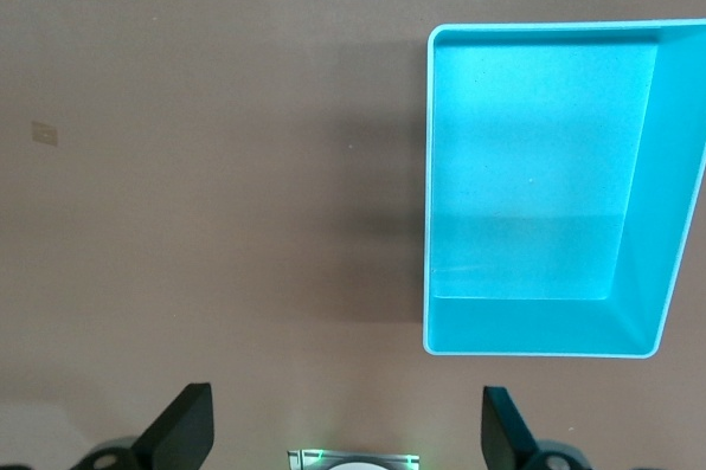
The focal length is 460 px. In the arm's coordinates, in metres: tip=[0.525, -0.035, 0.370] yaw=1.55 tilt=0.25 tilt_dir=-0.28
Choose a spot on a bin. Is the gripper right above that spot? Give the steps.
Bin: pixel (693, 194)
Going straight down, the gripper lands at: (390, 167)
Error right in the picture: about 0.274 m
Error up in the picture: about 0.000 m
Picture right, in the arm's axes = (cos(yaw), sin(yaw)) = (cos(1.55), sin(1.55)) = (0.021, 1.000)
Picture up, in the arm's axes = (-sin(yaw), cos(yaw)) = (-1.000, 0.021)
Move = error right * picture right + error up * picture up = 0.274 * (0.021, 1.000) + 0.000 * (-1.000, 0.021) = (0.006, 0.274) m
Goal = tip + move = (0.525, -0.035) + (0.006, 0.274) = (0.531, 0.239) m
Distance to move = sqrt(0.006^2 + 0.274^2) = 0.274 m
Lined up (within 0.02 m)? 0.274 >= 0.02, so no
